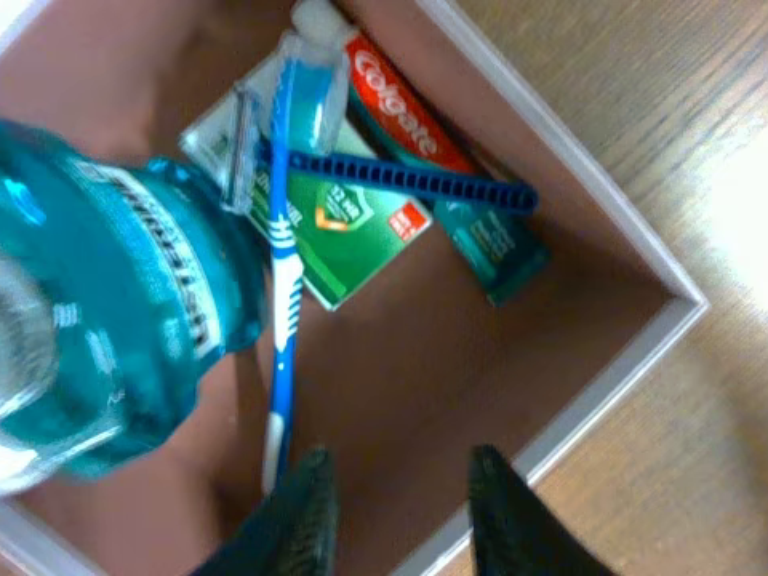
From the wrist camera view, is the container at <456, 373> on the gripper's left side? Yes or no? no
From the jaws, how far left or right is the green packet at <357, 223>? 1.9 cm to the left
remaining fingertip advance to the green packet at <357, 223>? roughly 12.4 cm
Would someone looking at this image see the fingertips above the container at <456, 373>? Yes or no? no
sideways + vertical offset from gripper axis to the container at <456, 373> 2.4 cm to the right, 6.9 cm down
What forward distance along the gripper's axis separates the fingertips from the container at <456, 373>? roughly 12.9 cm
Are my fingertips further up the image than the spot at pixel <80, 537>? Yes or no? yes
